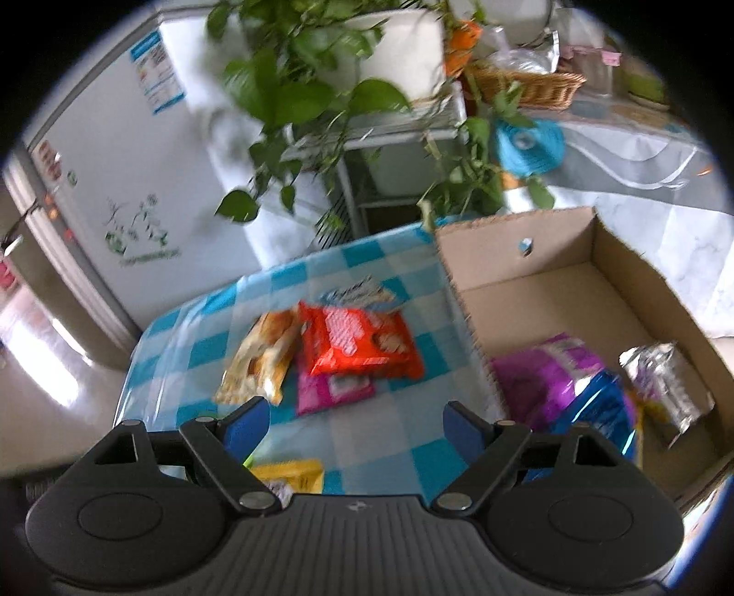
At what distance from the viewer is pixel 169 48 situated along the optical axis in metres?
0.27

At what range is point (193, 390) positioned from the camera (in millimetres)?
347

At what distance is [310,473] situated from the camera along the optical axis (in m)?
0.24

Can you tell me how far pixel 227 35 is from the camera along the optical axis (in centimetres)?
34.1

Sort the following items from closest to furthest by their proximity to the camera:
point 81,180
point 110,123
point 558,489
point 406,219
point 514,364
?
point 558,489 < point 514,364 < point 110,123 < point 81,180 < point 406,219

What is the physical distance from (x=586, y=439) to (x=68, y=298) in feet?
3.35

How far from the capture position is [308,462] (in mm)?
246

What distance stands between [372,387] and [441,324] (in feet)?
0.32

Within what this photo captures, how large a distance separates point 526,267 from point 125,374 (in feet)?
3.47

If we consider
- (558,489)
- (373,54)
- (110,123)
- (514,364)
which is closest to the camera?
(558,489)

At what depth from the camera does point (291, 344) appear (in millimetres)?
320

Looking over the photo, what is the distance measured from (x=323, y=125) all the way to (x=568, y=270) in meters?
0.33

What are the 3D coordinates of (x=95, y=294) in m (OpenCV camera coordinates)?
(-0.674, -0.052, 0.696)

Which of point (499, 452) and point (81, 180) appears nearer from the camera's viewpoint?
point (499, 452)

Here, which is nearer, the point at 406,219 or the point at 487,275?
the point at 487,275

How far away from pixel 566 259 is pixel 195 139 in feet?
1.53

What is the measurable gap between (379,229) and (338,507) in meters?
0.74

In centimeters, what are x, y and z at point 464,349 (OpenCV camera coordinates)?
(9.7, 3.2, 29.4)

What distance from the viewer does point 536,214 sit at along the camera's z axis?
295 millimetres

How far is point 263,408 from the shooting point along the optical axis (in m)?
0.12

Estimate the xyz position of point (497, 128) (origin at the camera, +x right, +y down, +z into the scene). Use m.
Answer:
(0.186, -0.245, 0.376)

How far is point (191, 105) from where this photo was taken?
32.5cm
